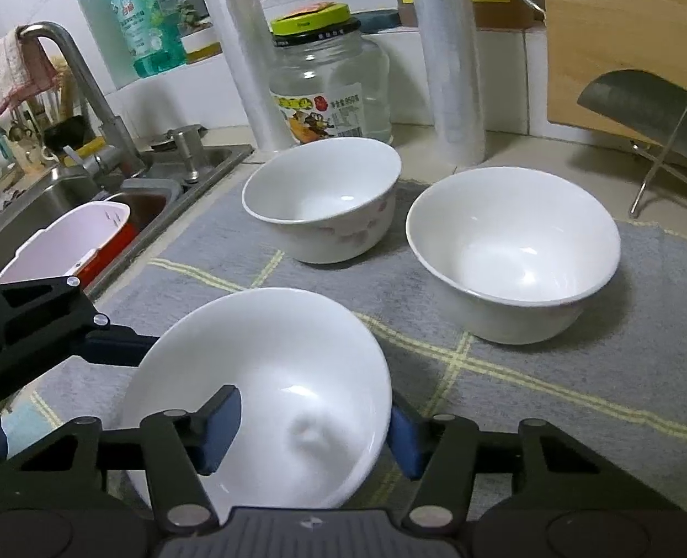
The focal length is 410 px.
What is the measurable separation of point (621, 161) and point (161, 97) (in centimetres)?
64.1

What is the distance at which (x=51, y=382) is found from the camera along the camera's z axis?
0.794 feet

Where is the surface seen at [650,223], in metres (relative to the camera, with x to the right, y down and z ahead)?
(0.230, -0.044, 0.242)

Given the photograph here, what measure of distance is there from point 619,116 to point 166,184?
47.1 cm

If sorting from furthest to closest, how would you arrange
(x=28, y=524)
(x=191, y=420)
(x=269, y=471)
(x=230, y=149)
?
(x=230, y=149) → (x=269, y=471) → (x=191, y=420) → (x=28, y=524)

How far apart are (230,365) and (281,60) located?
286 millimetres

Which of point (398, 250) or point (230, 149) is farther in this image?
point (230, 149)

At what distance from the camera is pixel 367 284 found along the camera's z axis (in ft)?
0.833

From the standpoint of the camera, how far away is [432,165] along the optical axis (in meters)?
0.351

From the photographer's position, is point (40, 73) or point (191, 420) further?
point (40, 73)

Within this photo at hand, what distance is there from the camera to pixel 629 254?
8.93 inches

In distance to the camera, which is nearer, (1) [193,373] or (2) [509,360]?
(1) [193,373]

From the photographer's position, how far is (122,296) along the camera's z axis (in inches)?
11.91

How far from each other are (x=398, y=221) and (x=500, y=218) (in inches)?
3.19

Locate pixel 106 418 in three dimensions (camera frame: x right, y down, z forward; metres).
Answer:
(-0.144, 0.085, 0.212)

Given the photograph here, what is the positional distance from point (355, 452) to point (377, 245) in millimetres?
159

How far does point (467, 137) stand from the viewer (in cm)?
32.6

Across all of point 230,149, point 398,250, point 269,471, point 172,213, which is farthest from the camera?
point 230,149

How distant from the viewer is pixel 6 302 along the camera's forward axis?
13.5 centimetres

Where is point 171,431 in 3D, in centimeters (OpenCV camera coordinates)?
(-3.8, 3.4, 8.3)

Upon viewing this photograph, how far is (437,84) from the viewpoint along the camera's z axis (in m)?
0.304

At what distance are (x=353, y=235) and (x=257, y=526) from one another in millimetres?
208

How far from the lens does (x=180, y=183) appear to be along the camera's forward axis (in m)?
0.461
